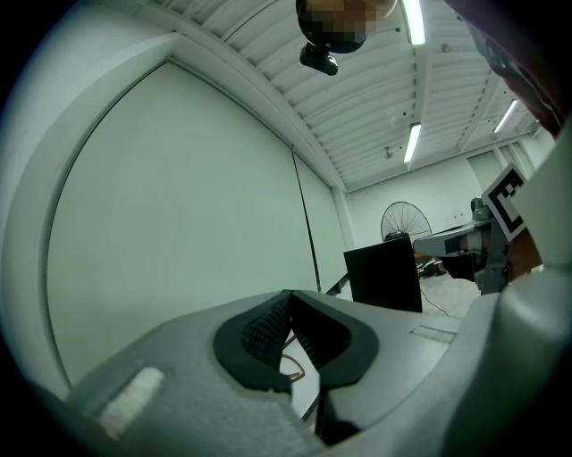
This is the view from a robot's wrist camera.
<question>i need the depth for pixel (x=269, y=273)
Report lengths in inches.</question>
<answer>32.2in</answer>
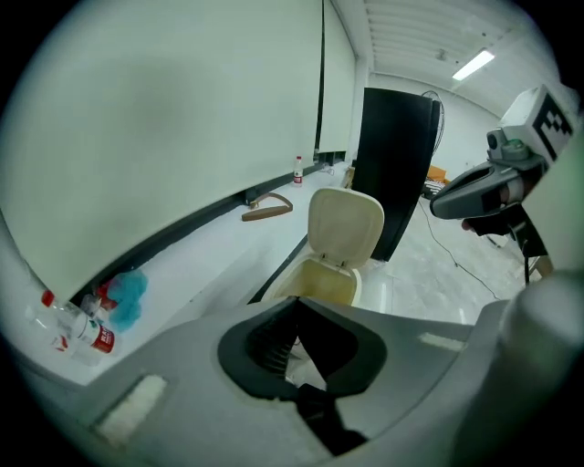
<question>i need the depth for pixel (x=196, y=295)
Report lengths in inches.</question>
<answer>12.3in</answer>
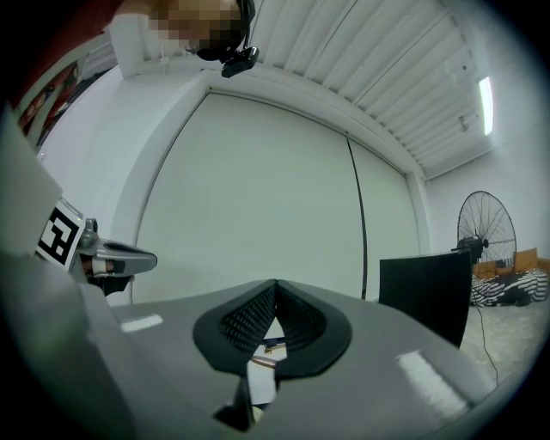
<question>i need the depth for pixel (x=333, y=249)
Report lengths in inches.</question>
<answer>36.9in</answer>
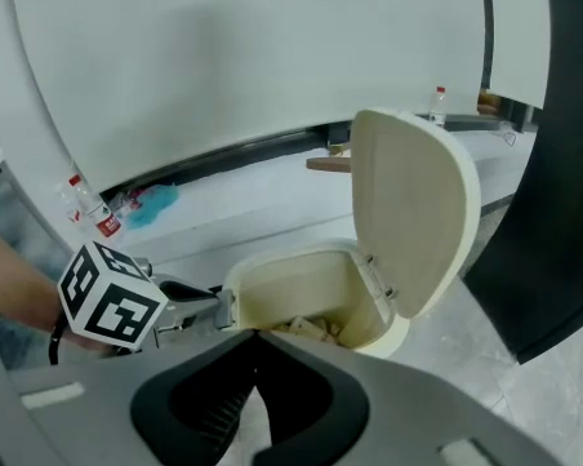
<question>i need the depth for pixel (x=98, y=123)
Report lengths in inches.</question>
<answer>14.2in</answer>
